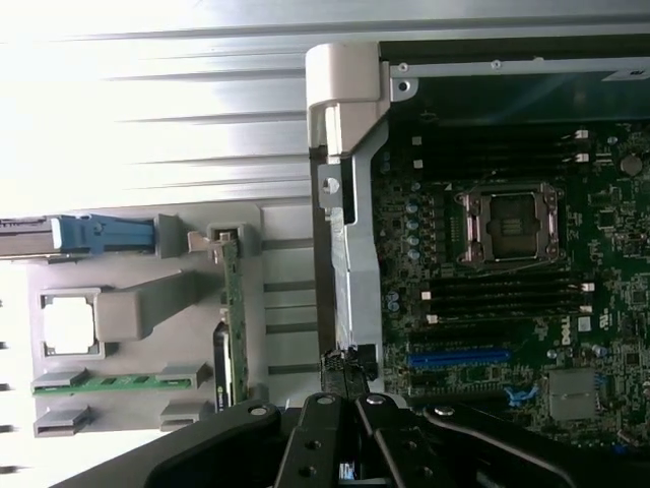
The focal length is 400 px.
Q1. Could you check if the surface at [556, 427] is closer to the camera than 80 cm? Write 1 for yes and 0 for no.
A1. 1

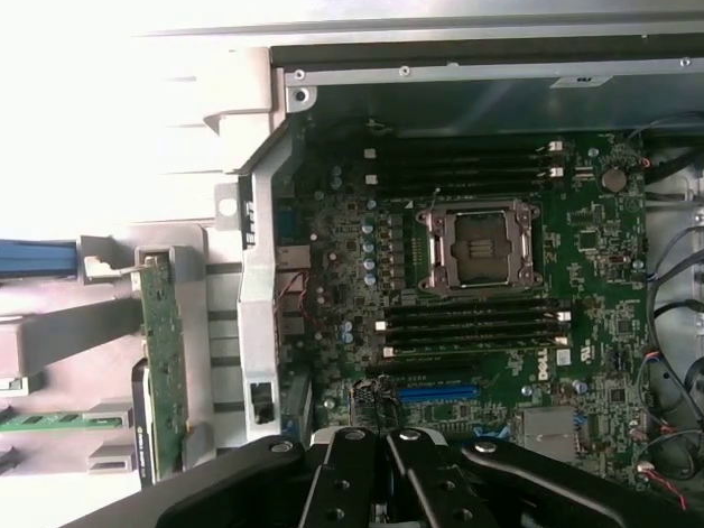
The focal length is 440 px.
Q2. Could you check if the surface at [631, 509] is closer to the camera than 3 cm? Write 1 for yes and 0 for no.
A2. 0

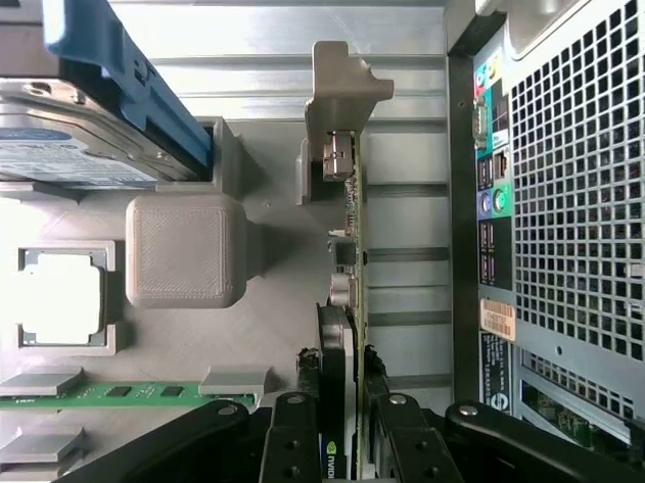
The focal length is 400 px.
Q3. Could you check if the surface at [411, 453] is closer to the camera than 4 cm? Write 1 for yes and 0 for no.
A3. 0

